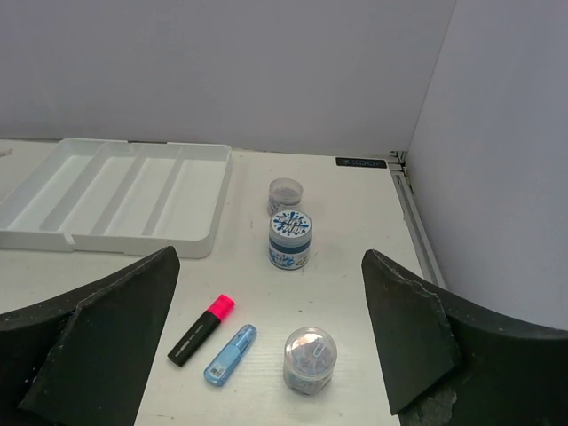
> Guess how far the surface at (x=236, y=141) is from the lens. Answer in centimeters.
The depth is 80.8 cm.
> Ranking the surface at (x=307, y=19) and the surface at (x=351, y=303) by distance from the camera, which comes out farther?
The surface at (x=307, y=19) is farther.
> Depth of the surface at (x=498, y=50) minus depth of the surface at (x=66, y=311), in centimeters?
The surface at (x=498, y=50) is 39.4 cm farther back.
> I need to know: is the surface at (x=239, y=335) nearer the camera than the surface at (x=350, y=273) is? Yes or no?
Yes.
